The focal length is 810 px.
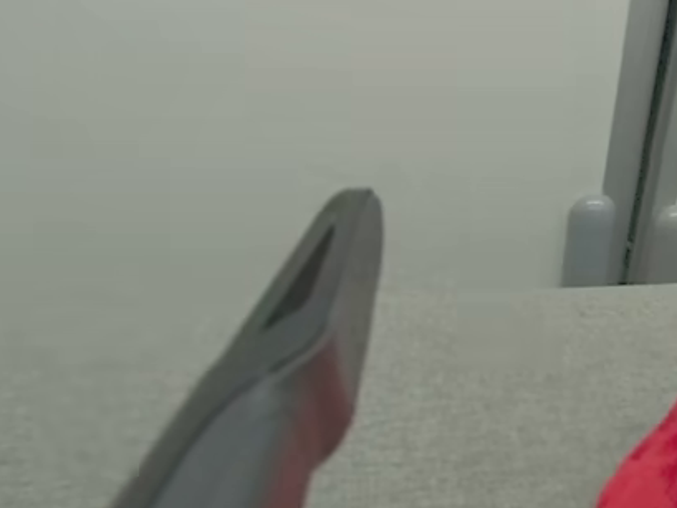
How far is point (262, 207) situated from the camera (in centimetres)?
66.9

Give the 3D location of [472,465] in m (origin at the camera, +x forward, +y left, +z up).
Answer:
(0.260, -0.042, -0.066)

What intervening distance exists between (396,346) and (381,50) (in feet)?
1.061

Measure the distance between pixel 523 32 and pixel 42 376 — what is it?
393mm

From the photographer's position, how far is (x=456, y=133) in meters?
0.620

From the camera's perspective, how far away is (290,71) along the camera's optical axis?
60.3cm

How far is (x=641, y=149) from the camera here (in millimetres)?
623

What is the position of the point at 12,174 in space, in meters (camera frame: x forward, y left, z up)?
(0.666, 0.229, 0.062)

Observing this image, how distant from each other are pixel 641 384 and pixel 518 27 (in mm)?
356

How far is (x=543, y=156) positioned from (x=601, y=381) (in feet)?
1.199

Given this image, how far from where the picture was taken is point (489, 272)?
0.685 meters

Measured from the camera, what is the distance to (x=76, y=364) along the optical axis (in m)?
0.326

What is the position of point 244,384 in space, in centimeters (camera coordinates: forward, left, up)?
(8.0, 0.8, -1.2)

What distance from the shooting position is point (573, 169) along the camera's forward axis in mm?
631

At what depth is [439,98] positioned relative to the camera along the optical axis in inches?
23.81

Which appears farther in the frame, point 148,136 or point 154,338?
point 148,136

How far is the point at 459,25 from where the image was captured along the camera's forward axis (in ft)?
1.873

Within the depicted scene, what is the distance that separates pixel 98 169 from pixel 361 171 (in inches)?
7.46

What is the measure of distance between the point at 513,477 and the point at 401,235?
0.429 m
